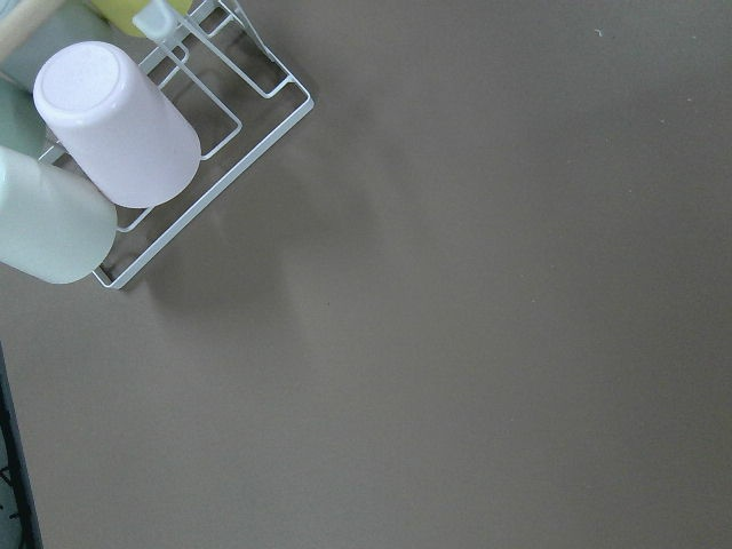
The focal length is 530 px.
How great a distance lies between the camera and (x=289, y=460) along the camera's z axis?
0.409 meters

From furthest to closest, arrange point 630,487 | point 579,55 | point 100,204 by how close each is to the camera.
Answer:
1. point 579,55
2. point 630,487
3. point 100,204

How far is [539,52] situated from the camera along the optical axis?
1.370 feet

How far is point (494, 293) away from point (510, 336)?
1.35 inches

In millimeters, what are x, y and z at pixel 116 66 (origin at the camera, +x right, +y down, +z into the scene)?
(-137, -115, 289)

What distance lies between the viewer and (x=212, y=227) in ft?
1.443

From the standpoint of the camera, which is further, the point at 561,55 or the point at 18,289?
the point at 18,289

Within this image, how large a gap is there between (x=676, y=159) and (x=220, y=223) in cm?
35.6

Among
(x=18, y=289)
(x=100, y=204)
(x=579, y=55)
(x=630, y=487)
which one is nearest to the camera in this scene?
(x=100, y=204)

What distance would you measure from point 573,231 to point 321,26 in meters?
0.265

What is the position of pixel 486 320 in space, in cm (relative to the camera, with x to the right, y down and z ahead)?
(9.0, 3.2, 40.0)

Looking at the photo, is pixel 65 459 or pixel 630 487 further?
pixel 65 459

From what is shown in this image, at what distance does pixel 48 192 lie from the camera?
31.2 centimetres

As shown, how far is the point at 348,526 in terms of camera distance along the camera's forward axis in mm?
397

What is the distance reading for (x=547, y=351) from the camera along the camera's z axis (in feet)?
1.284

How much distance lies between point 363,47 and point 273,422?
1.022 ft

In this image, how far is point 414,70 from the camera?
0.430 meters

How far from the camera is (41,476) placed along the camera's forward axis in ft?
1.432

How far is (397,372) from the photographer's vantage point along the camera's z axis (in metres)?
0.405

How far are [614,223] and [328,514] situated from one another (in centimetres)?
30.5

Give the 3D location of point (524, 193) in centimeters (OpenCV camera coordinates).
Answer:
(12.1, -6.4, 40.7)

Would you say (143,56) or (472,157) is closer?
(472,157)

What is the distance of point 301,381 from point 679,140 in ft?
1.111
